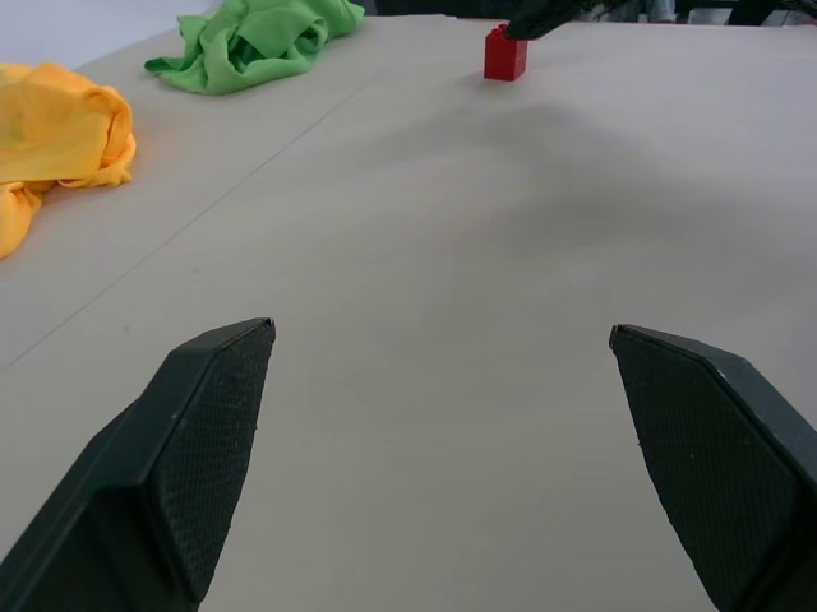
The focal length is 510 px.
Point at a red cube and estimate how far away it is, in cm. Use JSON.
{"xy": [507, 54], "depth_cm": 45.6}
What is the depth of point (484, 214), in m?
0.30
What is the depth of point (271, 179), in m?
0.37
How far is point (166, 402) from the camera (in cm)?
6.6
